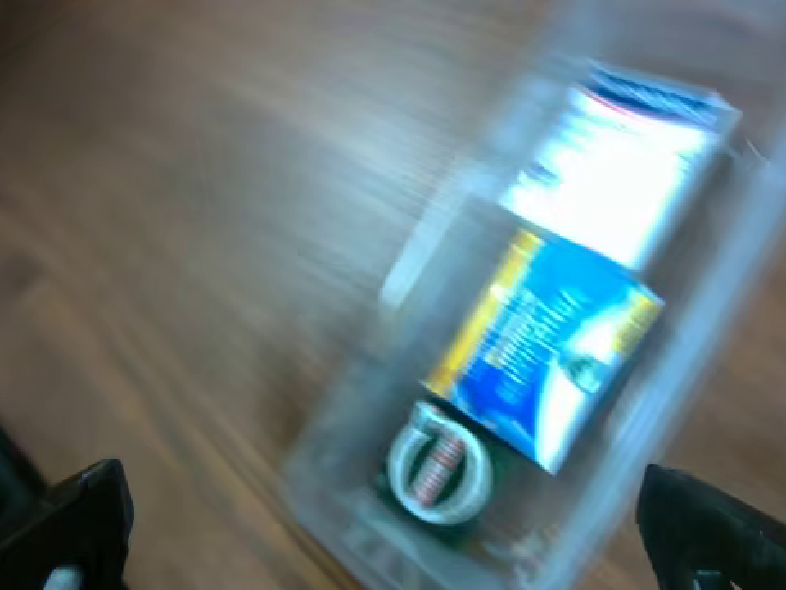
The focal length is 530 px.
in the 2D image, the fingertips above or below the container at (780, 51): below
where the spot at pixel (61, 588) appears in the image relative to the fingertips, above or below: below
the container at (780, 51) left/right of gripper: right
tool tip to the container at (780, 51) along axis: 29.1 centimetres
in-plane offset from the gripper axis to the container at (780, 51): right by 23.7 centimetres and up by 7.2 centimetres
